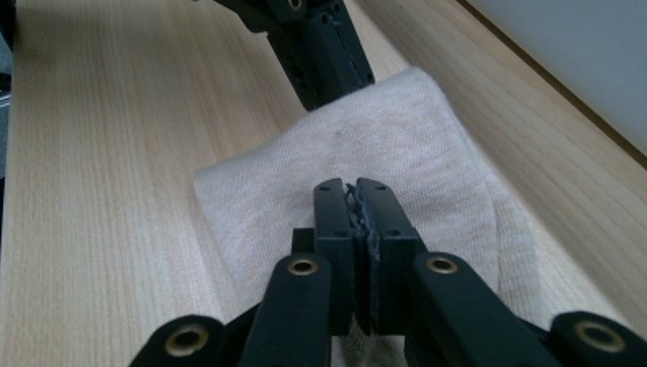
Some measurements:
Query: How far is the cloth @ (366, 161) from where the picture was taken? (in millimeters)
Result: roughly 97 mm
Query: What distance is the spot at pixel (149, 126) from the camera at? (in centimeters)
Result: roughly 15.0 cm
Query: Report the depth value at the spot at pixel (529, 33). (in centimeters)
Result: roughly 14.5 cm
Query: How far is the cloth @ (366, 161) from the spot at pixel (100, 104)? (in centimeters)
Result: roughly 13.2 cm
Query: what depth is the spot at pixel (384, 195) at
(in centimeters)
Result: roughly 8.1 cm
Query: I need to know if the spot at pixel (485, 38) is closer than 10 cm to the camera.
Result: no
